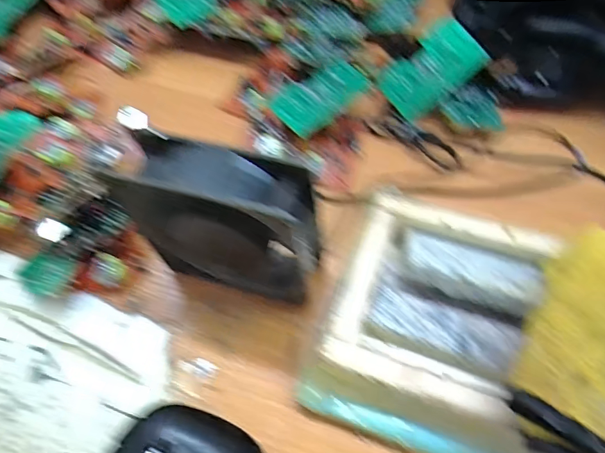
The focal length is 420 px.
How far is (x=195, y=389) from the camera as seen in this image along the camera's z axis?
289 millimetres

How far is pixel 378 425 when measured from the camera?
0.26 metres

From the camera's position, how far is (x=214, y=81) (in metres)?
0.45

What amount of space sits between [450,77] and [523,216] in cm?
14.7

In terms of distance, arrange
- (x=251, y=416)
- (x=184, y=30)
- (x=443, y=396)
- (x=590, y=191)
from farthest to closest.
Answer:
(x=184, y=30) > (x=590, y=191) > (x=251, y=416) > (x=443, y=396)

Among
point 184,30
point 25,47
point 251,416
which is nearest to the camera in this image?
point 251,416

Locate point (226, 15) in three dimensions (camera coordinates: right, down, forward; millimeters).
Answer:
(-82, -234, 474)

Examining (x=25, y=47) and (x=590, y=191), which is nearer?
(x=590, y=191)

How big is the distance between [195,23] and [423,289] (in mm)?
374

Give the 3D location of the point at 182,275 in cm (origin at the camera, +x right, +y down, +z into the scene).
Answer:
(-9.3, 3.9, 33.6)

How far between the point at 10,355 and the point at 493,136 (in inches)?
16.94

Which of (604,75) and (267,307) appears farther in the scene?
(604,75)

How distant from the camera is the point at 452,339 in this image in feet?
0.89

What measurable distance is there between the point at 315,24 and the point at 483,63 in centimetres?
18.3

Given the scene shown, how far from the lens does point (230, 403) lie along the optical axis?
0.28 metres

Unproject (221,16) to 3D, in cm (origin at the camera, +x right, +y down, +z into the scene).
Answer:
(-8.8, -23.1, 47.2)

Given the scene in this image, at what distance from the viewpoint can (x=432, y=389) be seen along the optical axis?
0.24 metres

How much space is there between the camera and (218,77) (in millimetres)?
452

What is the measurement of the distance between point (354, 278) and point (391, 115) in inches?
7.56

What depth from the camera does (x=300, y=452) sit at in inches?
10.40

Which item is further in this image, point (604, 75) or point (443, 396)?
point (604, 75)

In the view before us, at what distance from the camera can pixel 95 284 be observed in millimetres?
326

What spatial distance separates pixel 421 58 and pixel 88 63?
1.188 ft
